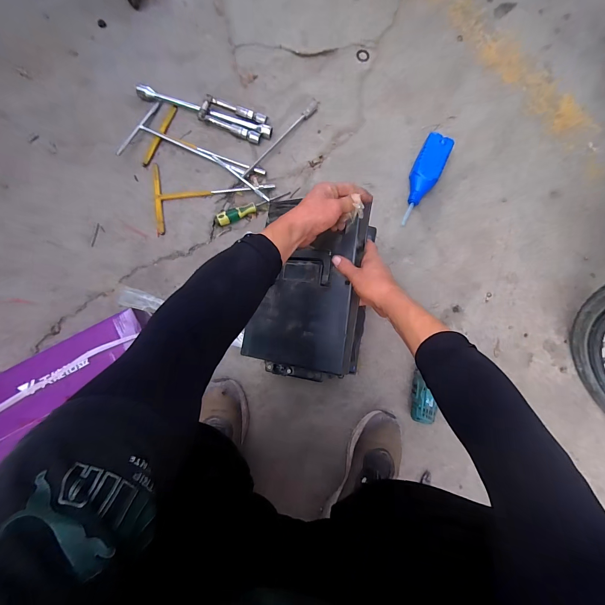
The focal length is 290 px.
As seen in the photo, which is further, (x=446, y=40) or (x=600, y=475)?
(x=446, y=40)

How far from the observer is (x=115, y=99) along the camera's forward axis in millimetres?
718

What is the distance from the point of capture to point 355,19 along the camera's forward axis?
0.813m

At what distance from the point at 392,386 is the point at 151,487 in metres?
0.595

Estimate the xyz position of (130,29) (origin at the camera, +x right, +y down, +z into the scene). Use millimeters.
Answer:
(-448, -710, 766)

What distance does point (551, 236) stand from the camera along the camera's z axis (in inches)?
29.07

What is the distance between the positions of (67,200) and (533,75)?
1.253 m

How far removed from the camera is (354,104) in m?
0.779

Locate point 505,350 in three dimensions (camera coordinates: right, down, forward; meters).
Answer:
(0.487, 0.116, 0.707)

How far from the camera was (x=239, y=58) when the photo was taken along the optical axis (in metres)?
0.780

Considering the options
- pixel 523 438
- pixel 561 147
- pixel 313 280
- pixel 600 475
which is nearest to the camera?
pixel 523 438

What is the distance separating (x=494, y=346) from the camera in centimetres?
70.7

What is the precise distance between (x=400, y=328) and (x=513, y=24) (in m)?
1.045

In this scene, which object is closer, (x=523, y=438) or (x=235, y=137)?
(x=523, y=438)

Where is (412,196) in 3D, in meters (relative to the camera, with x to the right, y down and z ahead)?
(0.268, -0.260, 0.721)

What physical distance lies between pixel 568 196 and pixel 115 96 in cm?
116.6

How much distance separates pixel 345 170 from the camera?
747mm

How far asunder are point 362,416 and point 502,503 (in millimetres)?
436

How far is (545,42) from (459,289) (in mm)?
766

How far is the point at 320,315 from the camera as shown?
1.691ft

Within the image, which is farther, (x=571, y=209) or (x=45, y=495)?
(x=571, y=209)

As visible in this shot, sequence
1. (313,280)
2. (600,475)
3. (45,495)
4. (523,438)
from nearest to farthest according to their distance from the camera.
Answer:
(45,495) → (523,438) → (313,280) → (600,475)

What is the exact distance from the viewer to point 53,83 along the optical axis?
0.729m
